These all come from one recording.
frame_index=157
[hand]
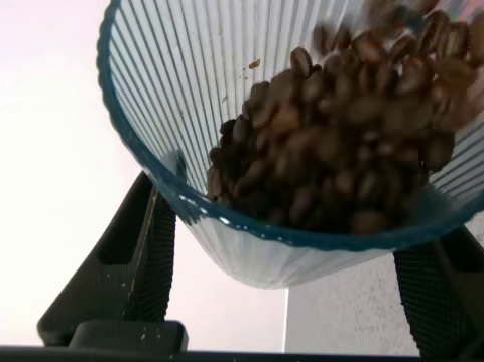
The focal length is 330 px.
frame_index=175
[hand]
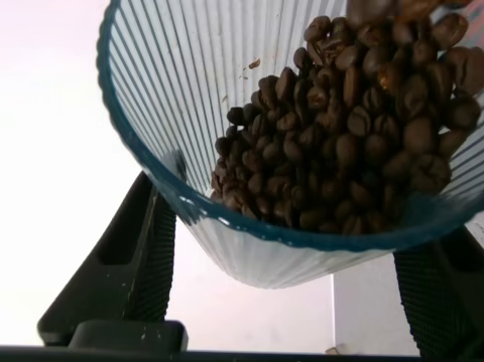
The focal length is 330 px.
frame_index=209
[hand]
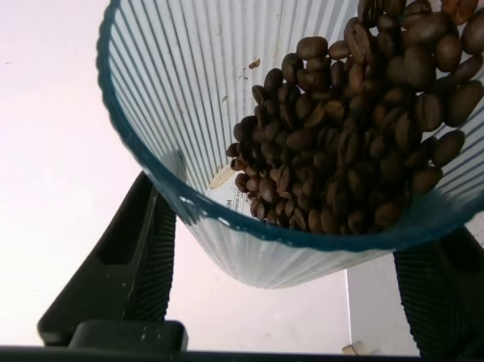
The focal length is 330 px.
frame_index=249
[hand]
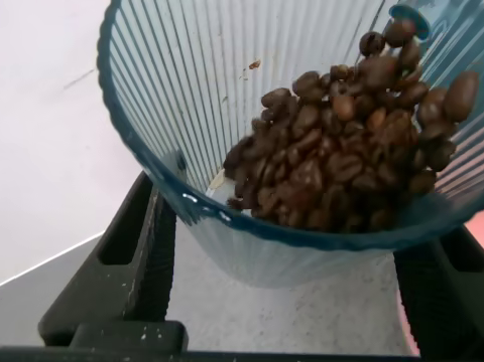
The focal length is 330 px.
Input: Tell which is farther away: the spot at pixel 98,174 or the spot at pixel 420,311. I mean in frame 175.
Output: The spot at pixel 98,174
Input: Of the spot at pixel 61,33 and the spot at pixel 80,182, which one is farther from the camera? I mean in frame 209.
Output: The spot at pixel 80,182
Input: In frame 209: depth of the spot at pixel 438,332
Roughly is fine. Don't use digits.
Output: Eighty millimetres
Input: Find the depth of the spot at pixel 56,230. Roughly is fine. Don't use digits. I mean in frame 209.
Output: Four hundred seventy-four millimetres
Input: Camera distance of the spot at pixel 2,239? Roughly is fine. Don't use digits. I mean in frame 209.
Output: Four hundred sixty-six millimetres
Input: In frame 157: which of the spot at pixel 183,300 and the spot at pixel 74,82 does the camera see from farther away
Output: The spot at pixel 183,300
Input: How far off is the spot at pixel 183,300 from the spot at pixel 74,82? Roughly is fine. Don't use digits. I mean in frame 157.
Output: Four hundred twenty millimetres
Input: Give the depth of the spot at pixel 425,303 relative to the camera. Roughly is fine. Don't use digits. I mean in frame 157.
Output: Eighty-eight millimetres
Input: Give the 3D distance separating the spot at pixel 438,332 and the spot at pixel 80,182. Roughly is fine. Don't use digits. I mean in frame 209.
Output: Four hundred fifty-six millimetres
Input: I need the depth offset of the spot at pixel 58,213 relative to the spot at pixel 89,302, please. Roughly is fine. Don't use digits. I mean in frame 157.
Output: Three hundred fifty-nine millimetres
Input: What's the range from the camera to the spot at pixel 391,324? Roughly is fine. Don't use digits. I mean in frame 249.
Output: Two hundred seventy millimetres
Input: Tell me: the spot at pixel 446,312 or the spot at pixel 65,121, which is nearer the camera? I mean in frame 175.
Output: The spot at pixel 446,312
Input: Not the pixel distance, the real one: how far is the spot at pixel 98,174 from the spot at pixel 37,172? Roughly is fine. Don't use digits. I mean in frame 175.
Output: Seventy-one millimetres
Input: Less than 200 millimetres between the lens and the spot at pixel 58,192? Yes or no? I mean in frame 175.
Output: No
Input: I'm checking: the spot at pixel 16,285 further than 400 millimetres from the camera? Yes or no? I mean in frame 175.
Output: Yes
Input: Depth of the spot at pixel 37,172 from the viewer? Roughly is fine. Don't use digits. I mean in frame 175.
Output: Four hundred eighteen millimetres
